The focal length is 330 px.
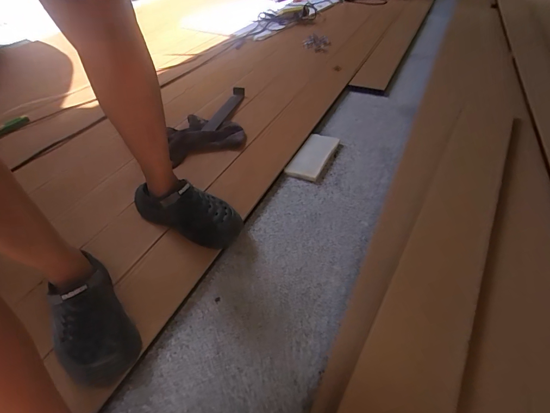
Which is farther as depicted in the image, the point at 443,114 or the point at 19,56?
the point at 19,56

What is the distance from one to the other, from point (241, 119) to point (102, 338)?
964 millimetres

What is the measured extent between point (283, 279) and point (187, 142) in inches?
22.55

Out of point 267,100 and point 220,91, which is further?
point 220,91

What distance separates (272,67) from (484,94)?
0.90 meters

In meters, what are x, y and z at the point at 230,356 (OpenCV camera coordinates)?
(-0.082, 0.277, 0.610)

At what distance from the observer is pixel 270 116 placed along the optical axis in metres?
1.34

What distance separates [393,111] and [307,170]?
1.595 ft

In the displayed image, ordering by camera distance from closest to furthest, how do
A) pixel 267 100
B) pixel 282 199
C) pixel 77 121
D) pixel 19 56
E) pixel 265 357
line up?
pixel 265 357, pixel 282 199, pixel 77 121, pixel 267 100, pixel 19 56

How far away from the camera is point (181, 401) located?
0.55 m

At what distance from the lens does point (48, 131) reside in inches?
45.09

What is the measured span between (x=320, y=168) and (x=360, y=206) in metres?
0.18

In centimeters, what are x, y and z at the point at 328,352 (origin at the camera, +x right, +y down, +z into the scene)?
(9.7, 26.6, 60.8)

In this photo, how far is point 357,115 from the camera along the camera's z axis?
1233 millimetres

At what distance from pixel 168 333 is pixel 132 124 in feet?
1.33

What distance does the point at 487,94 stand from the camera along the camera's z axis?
1.25m

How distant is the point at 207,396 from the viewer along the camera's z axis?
55.9cm

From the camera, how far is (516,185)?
0.93 meters

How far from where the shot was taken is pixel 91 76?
54.9 centimetres

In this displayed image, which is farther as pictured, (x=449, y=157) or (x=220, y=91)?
(x=220, y=91)

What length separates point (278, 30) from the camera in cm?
181.0

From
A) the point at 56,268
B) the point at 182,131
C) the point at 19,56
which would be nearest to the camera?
the point at 56,268

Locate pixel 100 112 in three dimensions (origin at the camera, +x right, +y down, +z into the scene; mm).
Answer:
(-655, -351, 1230)
